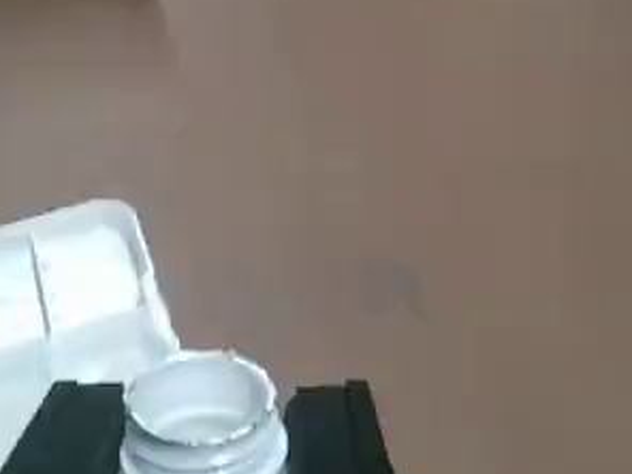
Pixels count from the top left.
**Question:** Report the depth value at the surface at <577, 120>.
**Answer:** 41.0 cm.

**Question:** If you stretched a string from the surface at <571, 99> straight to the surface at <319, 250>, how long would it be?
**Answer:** 17.4 cm.

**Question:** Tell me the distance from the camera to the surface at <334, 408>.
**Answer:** 13.9 cm.

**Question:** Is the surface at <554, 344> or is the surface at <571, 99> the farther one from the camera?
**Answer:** The surface at <571, 99>.

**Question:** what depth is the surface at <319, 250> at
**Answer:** 33.2 cm.

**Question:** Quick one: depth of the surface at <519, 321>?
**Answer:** 32.1 cm.

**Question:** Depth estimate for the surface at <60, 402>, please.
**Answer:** 13.5 cm.

